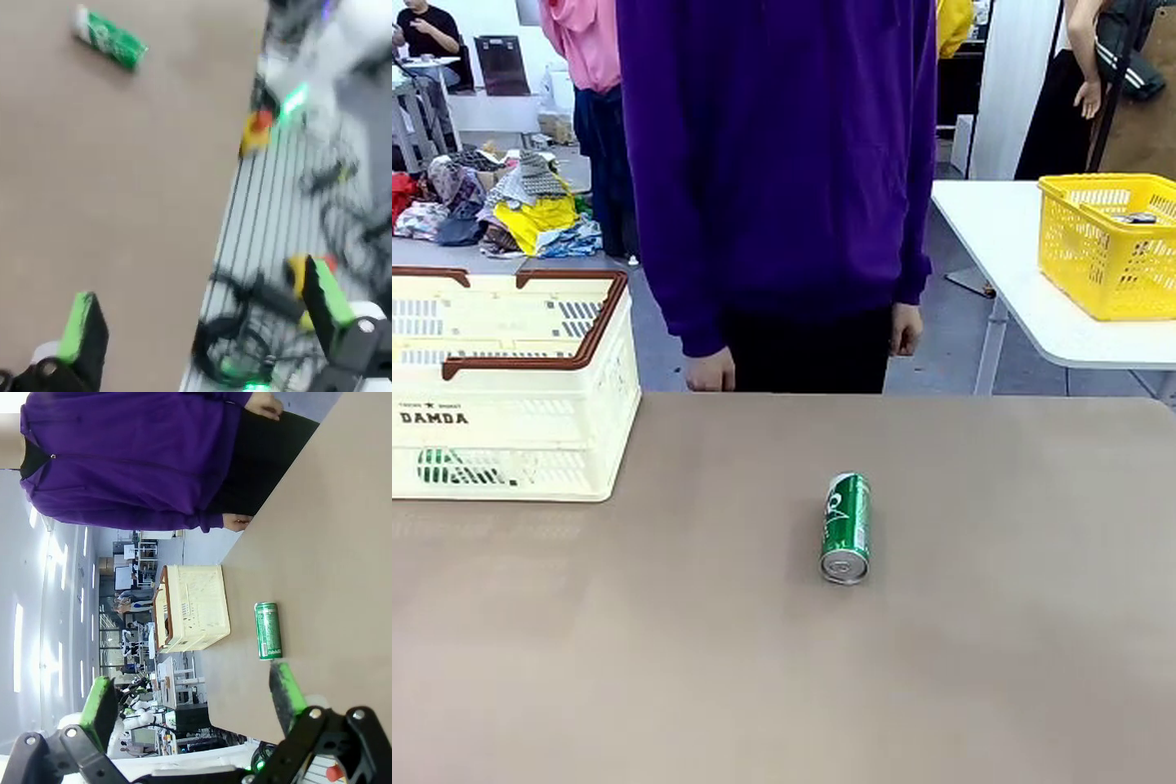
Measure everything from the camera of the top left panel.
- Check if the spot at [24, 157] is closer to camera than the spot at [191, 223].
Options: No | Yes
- Yes
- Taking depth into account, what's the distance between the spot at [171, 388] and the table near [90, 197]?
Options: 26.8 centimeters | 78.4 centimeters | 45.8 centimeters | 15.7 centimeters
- 26.8 centimeters
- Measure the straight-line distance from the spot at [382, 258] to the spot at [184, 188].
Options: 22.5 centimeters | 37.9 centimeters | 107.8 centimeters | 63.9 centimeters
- 63.9 centimeters
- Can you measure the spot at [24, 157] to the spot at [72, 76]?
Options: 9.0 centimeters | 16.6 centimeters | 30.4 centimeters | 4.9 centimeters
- 16.6 centimeters
